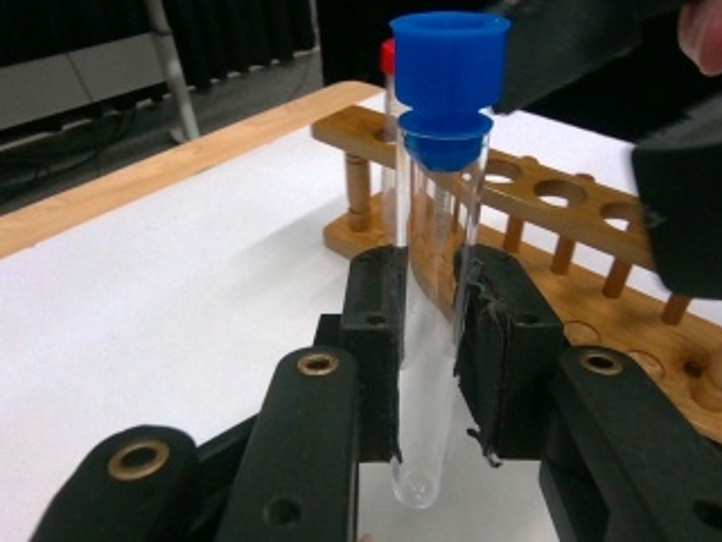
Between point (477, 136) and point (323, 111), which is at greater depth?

point (323, 111)

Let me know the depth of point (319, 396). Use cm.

6.4 centimetres

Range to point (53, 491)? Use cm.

20.7 centimetres

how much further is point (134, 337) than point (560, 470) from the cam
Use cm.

19.8 centimetres

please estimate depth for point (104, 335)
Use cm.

27.3 centimetres

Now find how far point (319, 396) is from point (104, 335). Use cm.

24.9 centimetres

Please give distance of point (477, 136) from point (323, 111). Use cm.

50.2 centimetres

